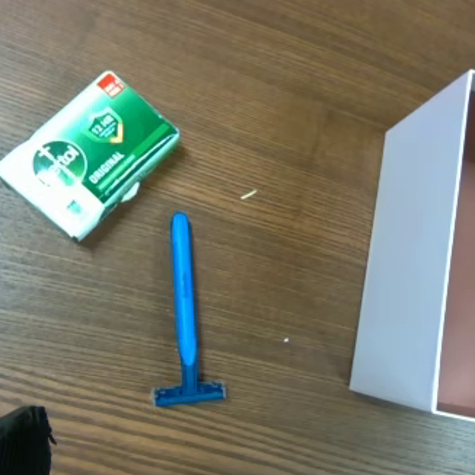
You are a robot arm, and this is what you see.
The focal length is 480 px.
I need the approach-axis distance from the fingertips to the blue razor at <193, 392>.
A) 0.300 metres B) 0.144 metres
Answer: B)
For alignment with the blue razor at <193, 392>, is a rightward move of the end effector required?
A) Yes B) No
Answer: B)
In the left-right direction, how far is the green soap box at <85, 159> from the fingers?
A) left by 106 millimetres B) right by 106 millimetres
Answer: A)
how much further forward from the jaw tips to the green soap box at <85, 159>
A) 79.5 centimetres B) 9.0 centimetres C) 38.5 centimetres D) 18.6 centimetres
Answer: D)
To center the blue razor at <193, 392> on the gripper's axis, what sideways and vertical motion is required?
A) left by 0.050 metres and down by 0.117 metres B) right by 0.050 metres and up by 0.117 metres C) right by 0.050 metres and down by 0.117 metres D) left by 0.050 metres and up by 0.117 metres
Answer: A)
